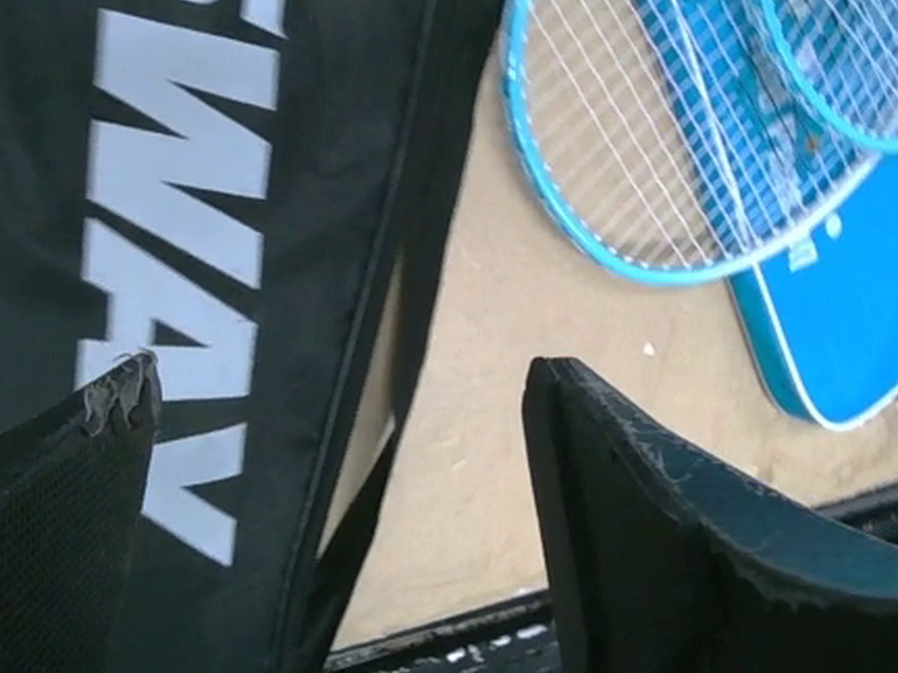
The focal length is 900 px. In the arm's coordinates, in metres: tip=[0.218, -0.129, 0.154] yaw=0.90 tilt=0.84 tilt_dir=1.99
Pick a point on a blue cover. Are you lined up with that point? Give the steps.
Blue cover: at (838, 300)
Where the gripper would land if it went straight down: (178, 264)
Gap right in the picture ≈ 0.295 m
Gap up in the picture ≈ -0.036 m
Picture right, in the arm's axes = (cos(yaw), sin(yaw)) = (cos(0.90), sin(0.90)) = (0.622, 0.783)
Picture up, in the arm's axes = (-sin(yaw), cos(yaw)) = (-0.783, 0.622)
Move = gap right × picture right + gap up × picture up = 0.295 × (0.622, 0.783) + (-0.036) × (-0.783, 0.622) = (0.212, 0.209) m
Goal = tip + move = (0.218, -0.129) + (0.212, 0.209) = (0.430, 0.080) m
Length of the move = √(0.212² + 0.209²) = 0.298 m
Lined up (within 0.02 m)? 0.298 ≥ 0.02, so no
